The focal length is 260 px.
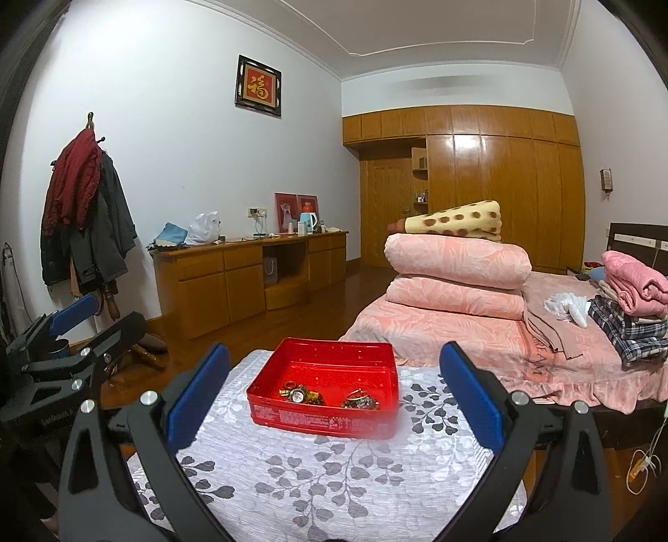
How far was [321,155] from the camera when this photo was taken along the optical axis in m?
3.25

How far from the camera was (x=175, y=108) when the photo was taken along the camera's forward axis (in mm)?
1475

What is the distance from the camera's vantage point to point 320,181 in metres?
3.29

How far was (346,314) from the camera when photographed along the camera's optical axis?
2.19 meters

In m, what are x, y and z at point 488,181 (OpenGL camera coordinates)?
(1.964, 1.175, -2.713)

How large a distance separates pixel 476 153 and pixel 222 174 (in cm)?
300.5

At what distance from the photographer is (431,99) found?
2845 millimetres

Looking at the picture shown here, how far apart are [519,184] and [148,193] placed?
12.825ft

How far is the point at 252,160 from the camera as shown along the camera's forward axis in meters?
2.32

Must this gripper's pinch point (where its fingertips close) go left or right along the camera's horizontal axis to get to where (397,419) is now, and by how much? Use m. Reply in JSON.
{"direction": "right", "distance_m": 0.109}

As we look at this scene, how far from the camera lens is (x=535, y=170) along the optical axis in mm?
2325

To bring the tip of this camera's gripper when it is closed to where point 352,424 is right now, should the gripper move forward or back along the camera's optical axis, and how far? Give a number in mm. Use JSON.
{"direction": "forward", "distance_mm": 217}

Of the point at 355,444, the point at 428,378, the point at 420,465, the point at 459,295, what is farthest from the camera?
the point at 459,295

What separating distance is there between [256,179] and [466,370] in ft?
8.73

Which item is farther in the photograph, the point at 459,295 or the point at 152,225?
the point at 152,225

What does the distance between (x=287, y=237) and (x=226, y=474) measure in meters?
2.09

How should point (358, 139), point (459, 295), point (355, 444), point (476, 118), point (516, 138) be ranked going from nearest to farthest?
point (355, 444) < point (459, 295) < point (516, 138) < point (476, 118) < point (358, 139)

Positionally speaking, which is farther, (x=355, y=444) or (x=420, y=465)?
(x=355, y=444)

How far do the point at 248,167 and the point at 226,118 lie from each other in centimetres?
56.7

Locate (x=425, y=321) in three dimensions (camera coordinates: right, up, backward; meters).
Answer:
(0.356, -0.187, -0.957)

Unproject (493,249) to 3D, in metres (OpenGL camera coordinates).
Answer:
(0.643, 0.100, -0.898)

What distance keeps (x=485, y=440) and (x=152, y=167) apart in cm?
219.3

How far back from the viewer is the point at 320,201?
3357 mm

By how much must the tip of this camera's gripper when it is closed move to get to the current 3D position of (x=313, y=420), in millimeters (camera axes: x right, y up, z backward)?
(-35, -193, -225)

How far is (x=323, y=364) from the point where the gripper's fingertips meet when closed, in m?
0.49

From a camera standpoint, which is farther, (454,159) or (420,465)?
(454,159)

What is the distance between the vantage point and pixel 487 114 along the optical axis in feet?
8.14
